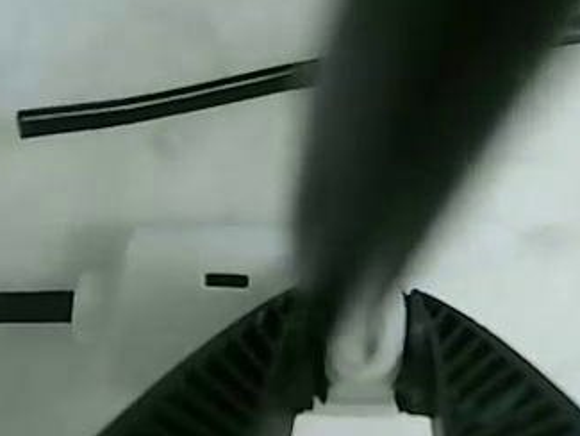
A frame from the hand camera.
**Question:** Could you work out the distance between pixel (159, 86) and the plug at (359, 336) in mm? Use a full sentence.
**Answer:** As the crow flies, pixel (159, 86) to the plug at (359, 336) is 54 millimetres.

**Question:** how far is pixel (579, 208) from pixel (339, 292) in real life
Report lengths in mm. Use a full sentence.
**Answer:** The actual distance between pixel (339, 292) and pixel (579, 208) is close to 46 millimetres.

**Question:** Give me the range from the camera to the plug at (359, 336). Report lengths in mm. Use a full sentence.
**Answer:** The plug at (359, 336) lies at roughly 126 millimetres from the camera.

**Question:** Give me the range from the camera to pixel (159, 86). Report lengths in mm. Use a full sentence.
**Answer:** In camera coordinates, pixel (159, 86) has a depth of 140 millimetres.

